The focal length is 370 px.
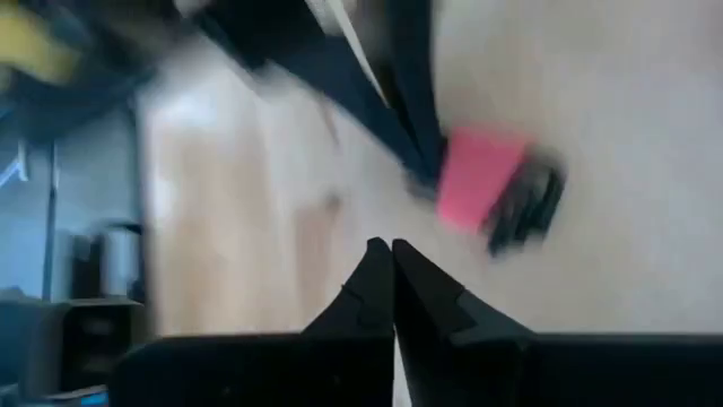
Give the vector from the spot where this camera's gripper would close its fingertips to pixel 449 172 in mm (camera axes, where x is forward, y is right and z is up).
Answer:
(37, 25, 31)

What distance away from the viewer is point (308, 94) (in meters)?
0.194

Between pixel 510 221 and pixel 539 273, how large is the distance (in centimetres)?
2.1

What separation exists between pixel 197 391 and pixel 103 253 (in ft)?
0.723

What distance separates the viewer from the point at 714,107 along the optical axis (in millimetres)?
116

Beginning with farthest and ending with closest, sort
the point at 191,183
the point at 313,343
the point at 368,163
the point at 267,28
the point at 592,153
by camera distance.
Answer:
the point at 191,183, the point at 368,163, the point at 592,153, the point at 267,28, the point at 313,343

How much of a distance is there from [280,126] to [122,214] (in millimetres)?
132

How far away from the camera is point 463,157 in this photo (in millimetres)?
144

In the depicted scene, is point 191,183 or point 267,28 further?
point 191,183

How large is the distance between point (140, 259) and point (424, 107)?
0.194m

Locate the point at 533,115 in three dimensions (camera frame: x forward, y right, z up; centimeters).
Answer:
(14.0, 6.7, 3.4)

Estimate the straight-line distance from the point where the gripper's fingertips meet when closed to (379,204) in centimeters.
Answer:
5.5

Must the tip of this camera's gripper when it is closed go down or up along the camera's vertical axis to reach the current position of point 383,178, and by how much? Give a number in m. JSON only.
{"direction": "up", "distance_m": 0.030}

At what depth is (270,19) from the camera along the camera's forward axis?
9.9 centimetres

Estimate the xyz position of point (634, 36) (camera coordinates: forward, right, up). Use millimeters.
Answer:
(130, 99, 60)

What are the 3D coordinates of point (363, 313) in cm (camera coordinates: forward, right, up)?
(6.6, 0.1, -2.0)

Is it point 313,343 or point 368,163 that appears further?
point 368,163

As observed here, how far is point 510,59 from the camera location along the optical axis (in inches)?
5.87

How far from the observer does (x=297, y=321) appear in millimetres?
166

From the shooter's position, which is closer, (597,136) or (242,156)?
(597,136)

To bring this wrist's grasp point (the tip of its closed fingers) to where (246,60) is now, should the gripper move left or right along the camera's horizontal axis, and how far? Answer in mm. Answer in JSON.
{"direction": "left", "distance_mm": 41}

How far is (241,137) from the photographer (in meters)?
0.209

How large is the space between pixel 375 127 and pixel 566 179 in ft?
0.233

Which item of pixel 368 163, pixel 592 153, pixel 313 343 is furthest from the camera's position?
pixel 368 163

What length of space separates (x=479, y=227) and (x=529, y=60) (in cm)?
7.0

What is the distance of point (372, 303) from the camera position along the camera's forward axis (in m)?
0.069

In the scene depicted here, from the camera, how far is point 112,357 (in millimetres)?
181
